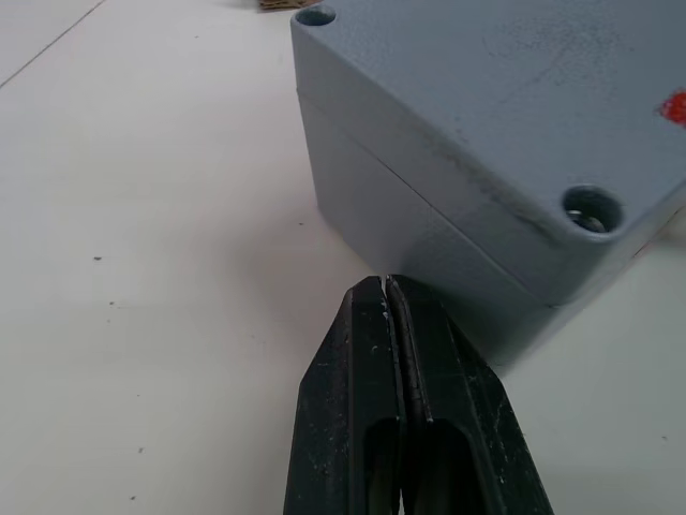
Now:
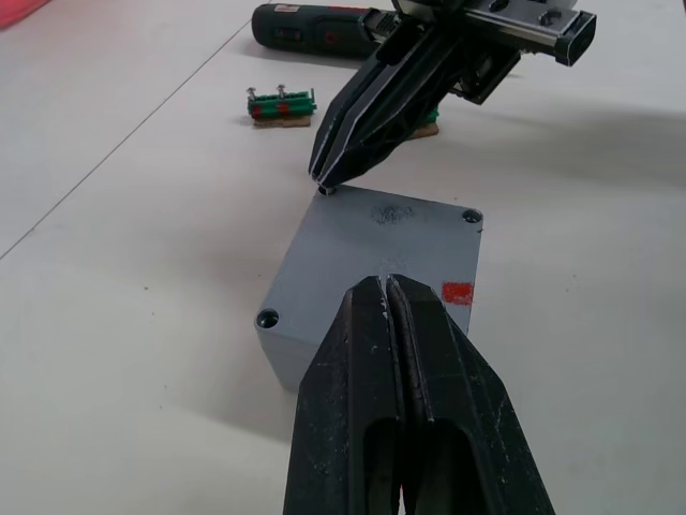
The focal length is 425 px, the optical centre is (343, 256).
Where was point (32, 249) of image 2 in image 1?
out of view
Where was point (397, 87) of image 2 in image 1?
out of view
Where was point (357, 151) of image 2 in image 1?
out of view
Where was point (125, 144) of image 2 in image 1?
[60, 47]
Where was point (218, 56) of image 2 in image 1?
out of view
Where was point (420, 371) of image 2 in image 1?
on the gripper
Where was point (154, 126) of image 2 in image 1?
[104, 21]
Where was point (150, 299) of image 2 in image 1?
[103, 273]
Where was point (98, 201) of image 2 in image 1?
[15, 126]
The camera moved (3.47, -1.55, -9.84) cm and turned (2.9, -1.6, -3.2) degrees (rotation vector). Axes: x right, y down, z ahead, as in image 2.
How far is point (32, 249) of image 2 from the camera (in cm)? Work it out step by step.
Same point in image 1: out of view, so can't triangulate
Estimated depth ≈ 25.7 cm
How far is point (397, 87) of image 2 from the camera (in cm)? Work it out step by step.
Same point in image 1: out of view, so can't triangulate
Estimated depth ≈ 16.3 cm
